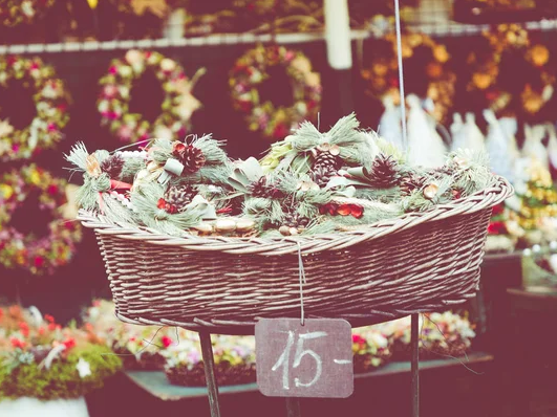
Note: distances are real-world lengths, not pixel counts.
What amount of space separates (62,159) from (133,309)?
2.69m

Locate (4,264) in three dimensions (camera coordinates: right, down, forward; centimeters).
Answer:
(-136, 28, 396)

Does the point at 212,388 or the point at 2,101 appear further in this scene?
the point at 2,101

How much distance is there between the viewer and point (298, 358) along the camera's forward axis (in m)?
1.45

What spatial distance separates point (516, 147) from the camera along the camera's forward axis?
171 inches

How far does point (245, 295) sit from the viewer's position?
4.87ft

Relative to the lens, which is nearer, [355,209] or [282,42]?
[355,209]

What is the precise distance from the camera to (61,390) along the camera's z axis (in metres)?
3.11

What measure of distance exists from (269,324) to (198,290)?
0.51 ft

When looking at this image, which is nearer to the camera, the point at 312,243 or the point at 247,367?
the point at 312,243

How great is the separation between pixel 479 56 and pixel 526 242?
1.14 meters

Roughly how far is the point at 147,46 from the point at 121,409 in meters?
1.92

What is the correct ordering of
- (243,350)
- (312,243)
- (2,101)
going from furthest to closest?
(2,101)
(243,350)
(312,243)

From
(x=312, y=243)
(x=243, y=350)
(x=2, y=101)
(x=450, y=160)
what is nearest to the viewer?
(x=312, y=243)

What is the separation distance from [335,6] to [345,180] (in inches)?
96.7

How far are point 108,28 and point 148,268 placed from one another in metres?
3.01

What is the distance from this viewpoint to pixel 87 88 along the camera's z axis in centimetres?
420

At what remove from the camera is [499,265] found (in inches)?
145

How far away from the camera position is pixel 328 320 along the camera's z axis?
1.43m

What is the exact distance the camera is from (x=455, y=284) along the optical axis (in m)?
1.60

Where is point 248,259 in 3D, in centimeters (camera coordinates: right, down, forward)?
(-6, 9, 147)

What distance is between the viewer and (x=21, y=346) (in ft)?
10.2

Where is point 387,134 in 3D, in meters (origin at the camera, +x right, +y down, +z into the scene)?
(0.57, -0.39, 4.16)
